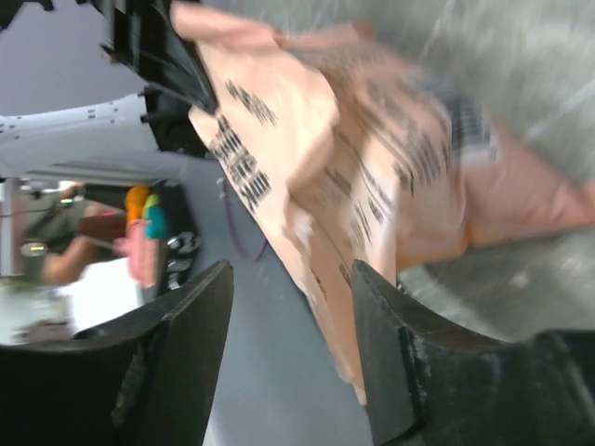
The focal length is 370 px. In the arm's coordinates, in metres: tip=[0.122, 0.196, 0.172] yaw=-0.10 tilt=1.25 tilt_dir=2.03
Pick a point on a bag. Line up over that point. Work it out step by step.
Bag: pixel (356, 157)
Going straight down, the gripper lands at: (516, 257)
Offset right in the picture ≈ -0.033 m
Offset up in the picture ≈ 0.059 m
Picture right, in the arm's axes = (cos(yaw), sin(yaw)) = (cos(-0.10), sin(-0.10)) = (0.995, -0.100)
Picture up, in the arm's axes = (-sin(yaw), cos(yaw)) = (0.100, 0.995)
Move = offset right * picture right + offset up * picture up = -0.033 * (0.995, -0.100) + 0.059 * (0.100, 0.995) = (-0.027, 0.062) m
Goal = tip + move = (0.122, 0.196) + (-0.027, 0.062) = (0.095, 0.258) m
Length of the move = sqrt((-0.027)^2 + 0.062^2) = 0.068 m
Lined up already (within 0.02 m)? 0.068 >= 0.02, so no
